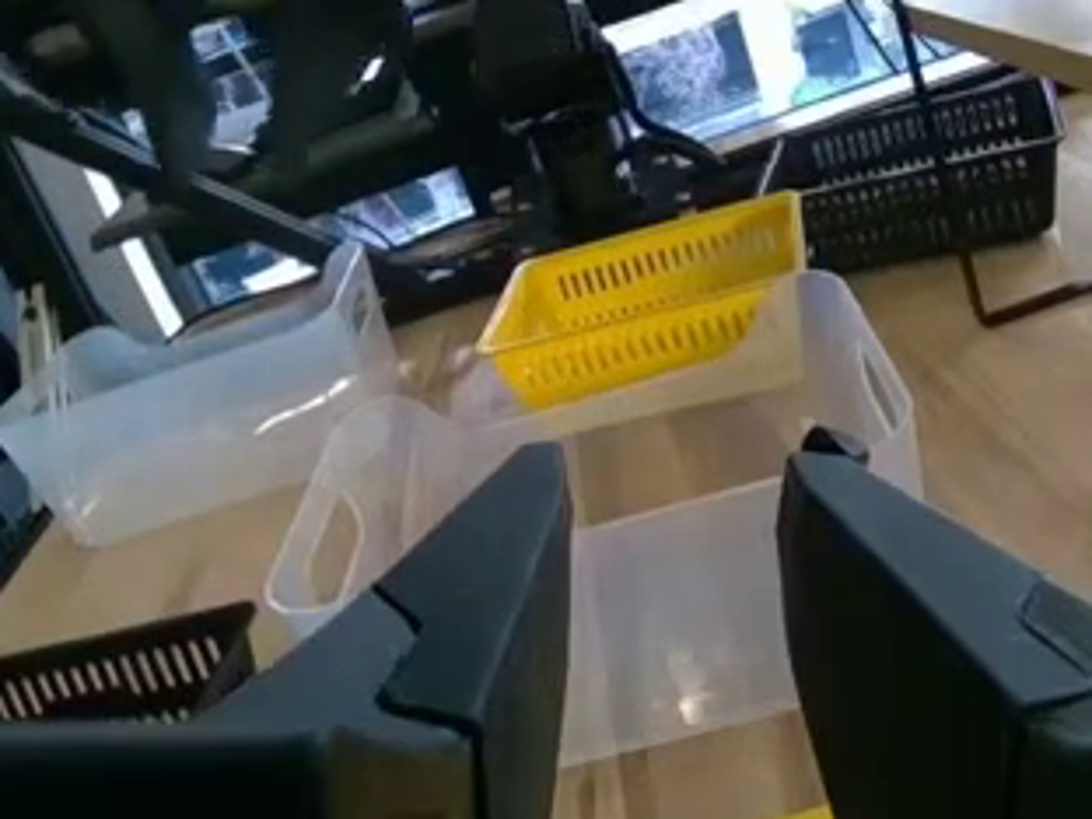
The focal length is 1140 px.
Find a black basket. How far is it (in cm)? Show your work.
Location: (883, 218)
Opposite edges: (803, 211), (1055, 148)
Apparent span = sqrt((1055 - 803)^2 + (211 - 148)^2) = 260 px
Physical span ≈ 12.5 cm
Distance from the camera = focal length * physical span / apparent span = 1140 * 12.5 / 260 = 54.8 cm
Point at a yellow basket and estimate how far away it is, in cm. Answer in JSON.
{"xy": [635, 323], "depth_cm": 50.5}
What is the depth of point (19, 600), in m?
0.572
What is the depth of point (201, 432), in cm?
57.4
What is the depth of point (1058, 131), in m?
0.543
